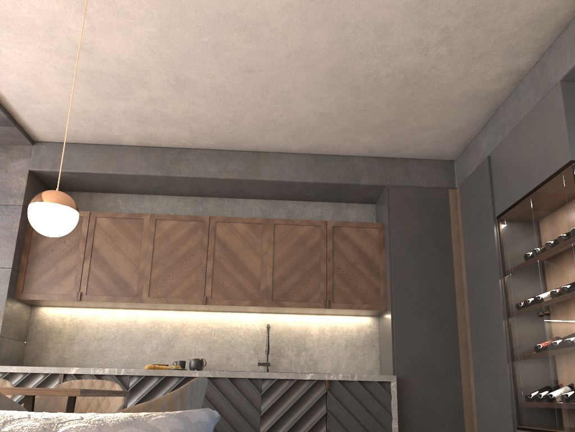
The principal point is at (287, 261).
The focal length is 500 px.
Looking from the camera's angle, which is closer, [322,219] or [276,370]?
[276,370]

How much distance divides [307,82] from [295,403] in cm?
256

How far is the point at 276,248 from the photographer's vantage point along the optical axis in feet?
15.5

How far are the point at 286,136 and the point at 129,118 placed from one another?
1.38m

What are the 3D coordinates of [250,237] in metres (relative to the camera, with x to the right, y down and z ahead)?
(-0.35, -0.23, 4.74)

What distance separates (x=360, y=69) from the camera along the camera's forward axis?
3.60 metres

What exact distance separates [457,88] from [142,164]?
113 inches

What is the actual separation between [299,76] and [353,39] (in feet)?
1.76

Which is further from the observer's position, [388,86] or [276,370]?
[276,370]

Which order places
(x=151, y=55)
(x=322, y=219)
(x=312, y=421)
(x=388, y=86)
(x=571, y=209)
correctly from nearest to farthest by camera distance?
1. (x=571, y=209)
2. (x=151, y=55)
3. (x=388, y=86)
4. (x=312, y=421)
5. (x=322, y=219)

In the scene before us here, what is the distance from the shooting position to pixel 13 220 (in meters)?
4.51

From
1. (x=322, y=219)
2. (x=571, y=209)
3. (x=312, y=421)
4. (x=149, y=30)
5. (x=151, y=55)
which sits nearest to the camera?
(x=571, y=209)

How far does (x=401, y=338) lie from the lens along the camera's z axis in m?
4.40

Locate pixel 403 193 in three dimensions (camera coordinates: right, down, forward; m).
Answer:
(1.12, -0.66, 4.78)

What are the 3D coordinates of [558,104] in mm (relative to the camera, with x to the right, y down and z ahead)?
(1748, -1010, 3192)

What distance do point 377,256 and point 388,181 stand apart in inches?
29.3

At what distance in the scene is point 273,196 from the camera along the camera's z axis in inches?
202

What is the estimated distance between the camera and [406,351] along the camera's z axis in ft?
14.4

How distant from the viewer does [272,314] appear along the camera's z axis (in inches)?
193

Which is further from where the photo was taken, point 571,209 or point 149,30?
point 149,30

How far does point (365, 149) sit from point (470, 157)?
3.17 feet

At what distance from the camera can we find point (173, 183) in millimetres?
4881

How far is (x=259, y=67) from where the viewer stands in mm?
3603
